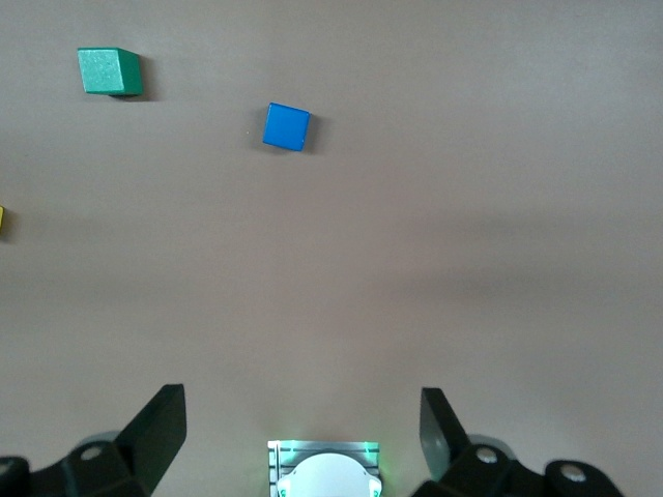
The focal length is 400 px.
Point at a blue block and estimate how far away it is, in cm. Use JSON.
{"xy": [286, 123], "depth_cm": 49.2}
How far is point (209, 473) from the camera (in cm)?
71.4
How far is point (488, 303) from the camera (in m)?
0.617
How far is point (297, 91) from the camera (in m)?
0.525
